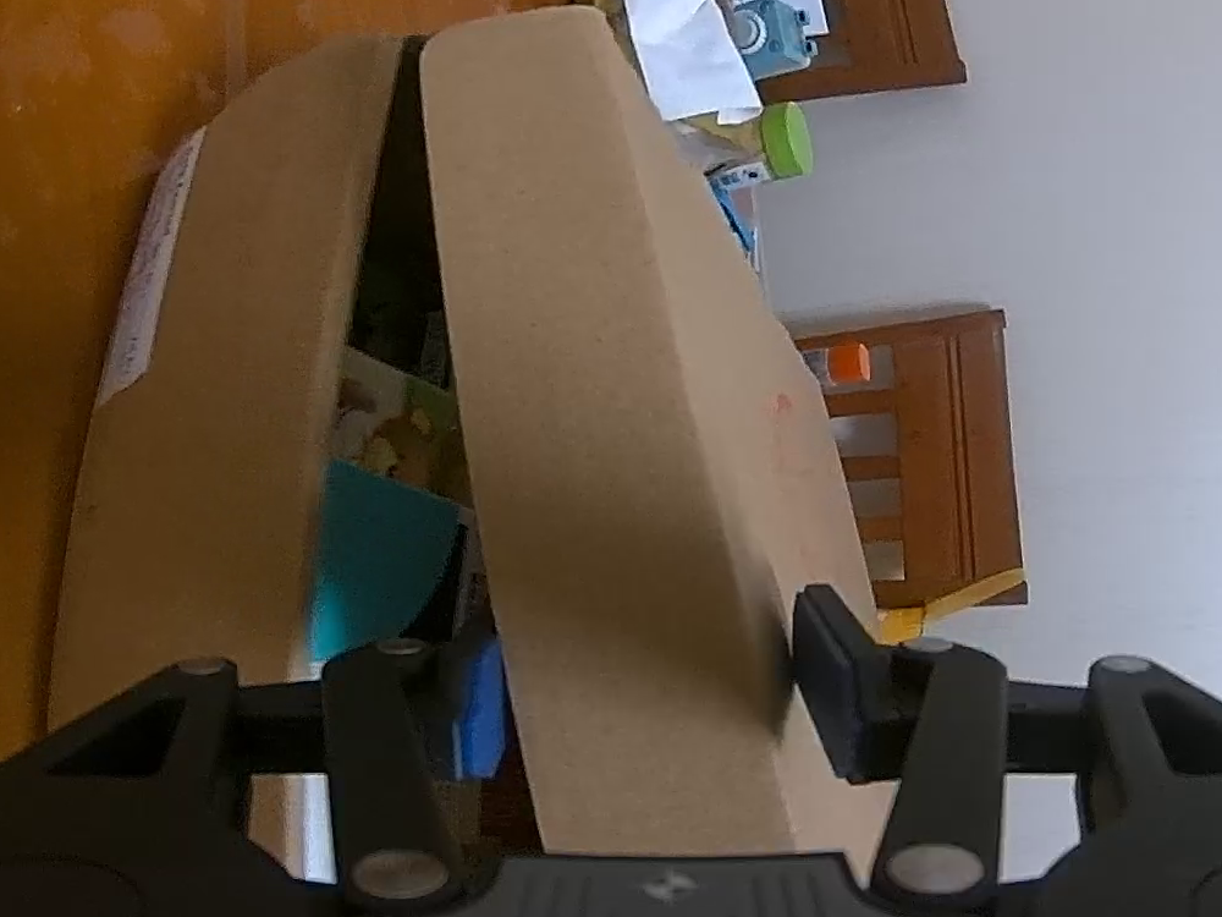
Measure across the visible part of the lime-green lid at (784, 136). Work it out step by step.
Physical span ≈ 4.7 cm
Edge pixels: (779, 103), (792, 177)
Apparent span = √((792 − 779)² + (177 − 103)²) = 75 px
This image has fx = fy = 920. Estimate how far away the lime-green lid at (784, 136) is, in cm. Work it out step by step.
Depth = focal length × physical span / apparent span = 920 × 4.7 / 75 = 57.7 cm
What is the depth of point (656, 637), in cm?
12.5
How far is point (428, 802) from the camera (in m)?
0.068
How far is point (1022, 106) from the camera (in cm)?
111.5
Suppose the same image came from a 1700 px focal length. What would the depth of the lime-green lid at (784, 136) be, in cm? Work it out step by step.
Depth = focal length × physical span / apparent span = 1700 × 4.7 / 75 = 106.5 cm
